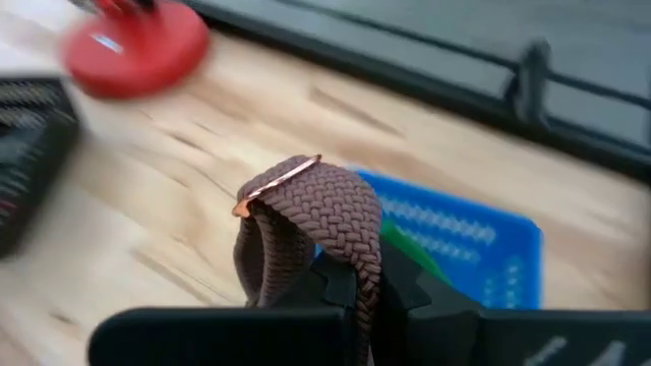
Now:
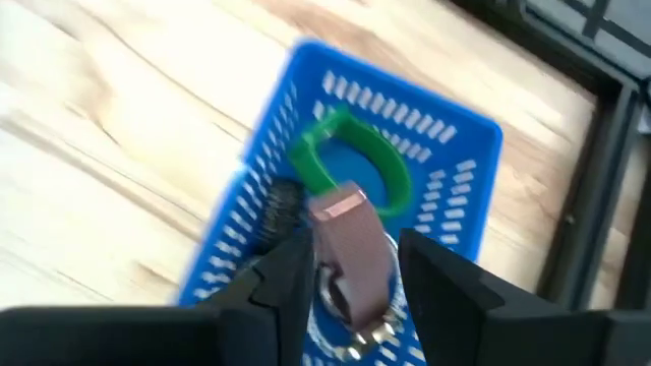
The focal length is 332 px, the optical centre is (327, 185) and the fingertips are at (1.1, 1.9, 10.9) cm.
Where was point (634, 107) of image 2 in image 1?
out of view
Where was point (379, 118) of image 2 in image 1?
[424, 227]
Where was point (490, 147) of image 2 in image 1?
[530, 243]
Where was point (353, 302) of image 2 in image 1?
out of view
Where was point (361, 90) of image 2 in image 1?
[403, 205]
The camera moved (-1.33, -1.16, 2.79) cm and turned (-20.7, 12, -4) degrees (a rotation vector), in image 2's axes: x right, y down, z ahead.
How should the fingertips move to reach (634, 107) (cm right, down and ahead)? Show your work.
In image 1: out of view, so can't triangulate
Estimated depth ≈ 24.3 cm
Right of the camera ≈ 22.7 cm
Down from the camera ≈ -5.8 cm
From the fingertips = (right, down, depth) − fingertips = (22.7, -5.8, 24.3) − (1.1, 1.9, 10.9) = (21.6, -7.7, 13.4) cm
Between the fingers? no
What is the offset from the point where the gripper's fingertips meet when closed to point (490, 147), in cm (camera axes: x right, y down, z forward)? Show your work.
In image 1: (530, 243)
Lens distortion: small
Corrected for the turn = (530, 243) rotated by (20.7, -12, 4) degrees = (443, 132)
Parallax in x = 443 − 490 = -47 px
Pixels from centre = 443 − 327 = 116 px
Depth = (focal length × move right − pixels from centre × move ahead) / parallax = (332 × (-1.33) − 116 × 2.79) / (-47) = (-441.56 − 323.64) / (-47) = -765.2 / (-47) = 16.3 cm
Right of the camera = (x − centre x) × depth / focal length = (490 − 327) × 16.3 / 332 = 8.0 cm
Down from the camera = (y − centre y) × depth / focal length = (147 − 185) × 16.3 / 332 = -1.9 cm
From the fingertips = (right, down, depth) − fingertips = (8.0, -1.9, 16.3) − (1.1, 1.9, 10.9) = (6.9, -3.8, 5.4) cm
Between the fingers? no
